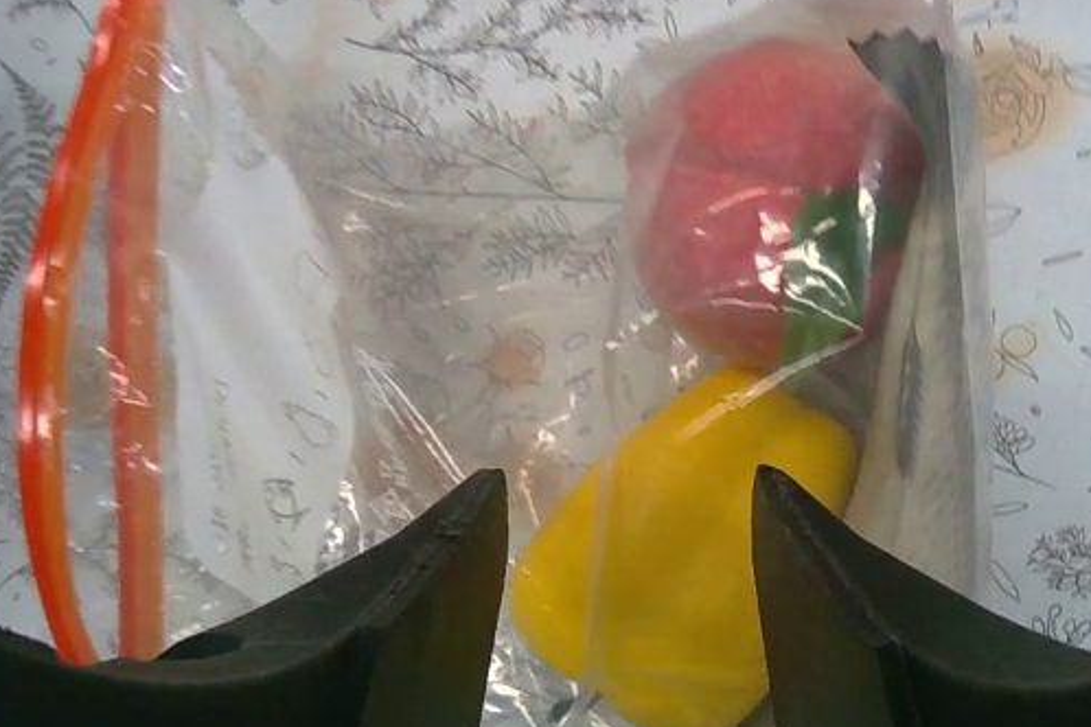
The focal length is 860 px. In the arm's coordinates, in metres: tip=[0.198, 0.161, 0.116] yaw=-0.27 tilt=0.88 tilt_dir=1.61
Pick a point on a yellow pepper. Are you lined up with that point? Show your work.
Yellow pepper: at (632, 583)
Going straight down, the gripper lands at: (684, 464)
Offset right in the image ≈ -0.012 m
Offset up in the image ≈ -0.026 m
Image right, in the arm's axes = (cos(yaw), sin(yaw)) = (cos(-0.27), sin(-0.27)) = (0.964, -0.267)
Image up, in the arm's axes = (-sin(yaw), cos(yaw)) = (0.267, 0.964)
Move = offset right * image right + offset up * image up = -0.012 * (0.964, -0.267) + (-0.026) * (0.267, 0.964) = (-0.019, -0.022) m
New position = tip + move = (0.198, 0.161) + (-0.019, -0.022) = (0.179, 0.139) m
Length of the move = sqrt((-0.019)^2 + (-0.022)^2) = 0.029 m
Lined up (within 0.02 m)? 0.029 >= 0.02, so no
